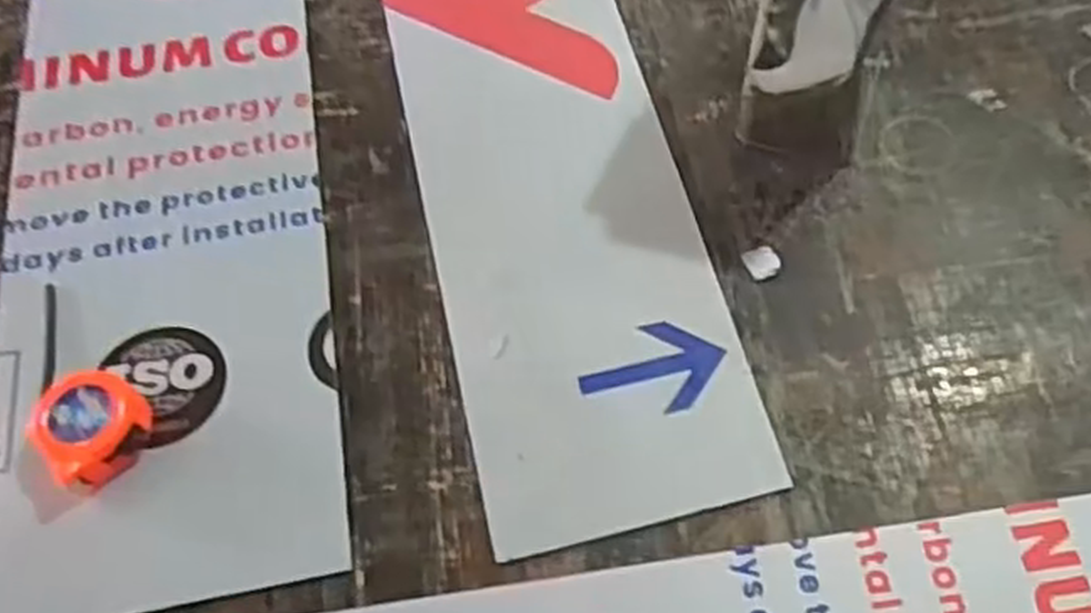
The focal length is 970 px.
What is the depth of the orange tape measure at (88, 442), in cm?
68.3
